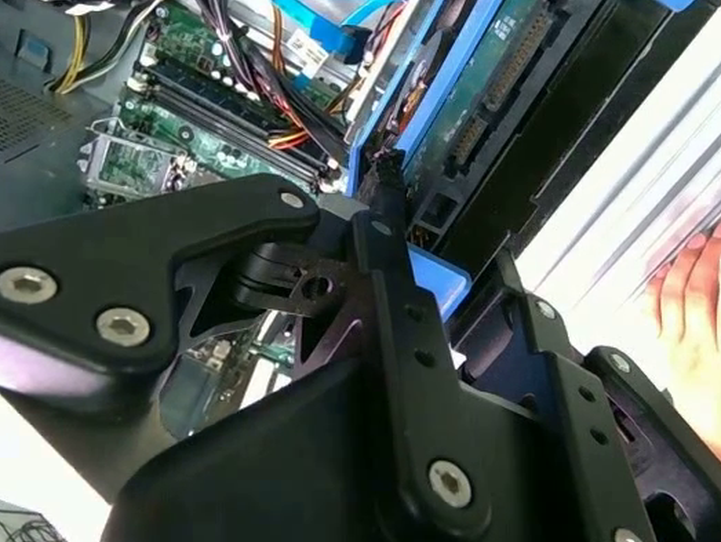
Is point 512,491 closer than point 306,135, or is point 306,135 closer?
point 512,491

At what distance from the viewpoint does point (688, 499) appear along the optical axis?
0.091 m

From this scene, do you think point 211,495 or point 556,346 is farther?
point 556,346

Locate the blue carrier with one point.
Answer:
(445, 83)

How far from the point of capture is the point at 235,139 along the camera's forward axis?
0.405 meters

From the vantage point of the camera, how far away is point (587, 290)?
46.7cm

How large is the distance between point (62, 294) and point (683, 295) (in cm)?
46.9

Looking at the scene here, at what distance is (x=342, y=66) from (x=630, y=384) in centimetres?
28.7

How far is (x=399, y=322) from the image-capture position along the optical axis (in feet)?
0.286

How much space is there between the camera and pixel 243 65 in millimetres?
327

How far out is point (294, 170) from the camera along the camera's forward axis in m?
0.413

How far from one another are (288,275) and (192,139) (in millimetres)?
339

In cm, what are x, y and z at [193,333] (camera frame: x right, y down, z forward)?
(-3.0, 1.1, 10.0)

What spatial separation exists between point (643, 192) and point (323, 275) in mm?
386

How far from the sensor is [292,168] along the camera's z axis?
0.412 meters

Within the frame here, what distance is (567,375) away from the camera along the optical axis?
0.094m

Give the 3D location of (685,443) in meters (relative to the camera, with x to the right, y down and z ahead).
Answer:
(0.059, 0.031, 0.097)

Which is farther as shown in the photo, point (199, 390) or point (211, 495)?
point (199, 390)
